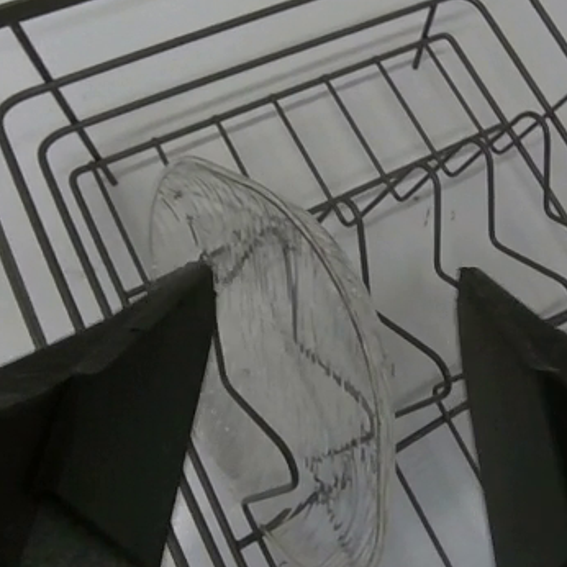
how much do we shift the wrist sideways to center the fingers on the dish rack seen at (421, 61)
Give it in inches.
right by 1.6 inches
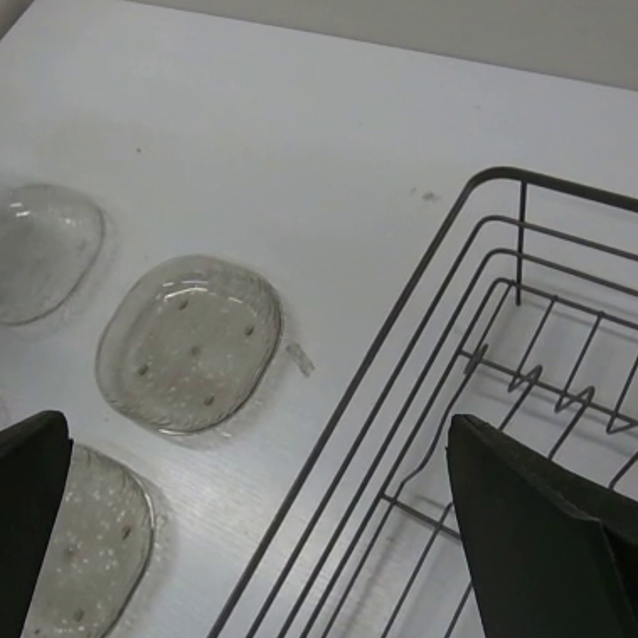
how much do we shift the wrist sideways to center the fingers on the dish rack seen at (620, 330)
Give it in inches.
right by 9.0 inches
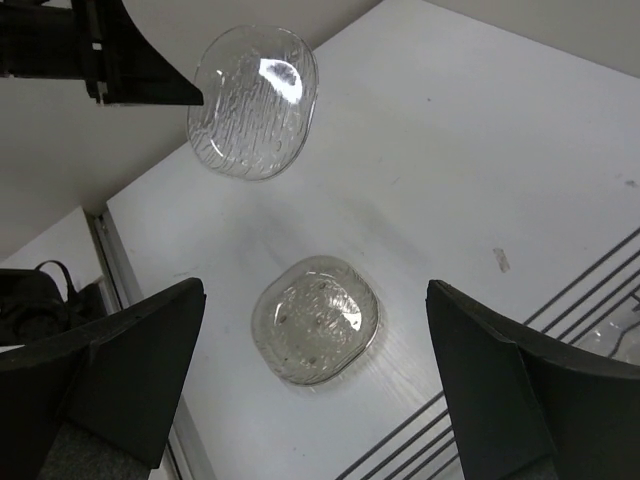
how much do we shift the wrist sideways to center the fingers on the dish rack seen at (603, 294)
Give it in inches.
right by 10.8 inches
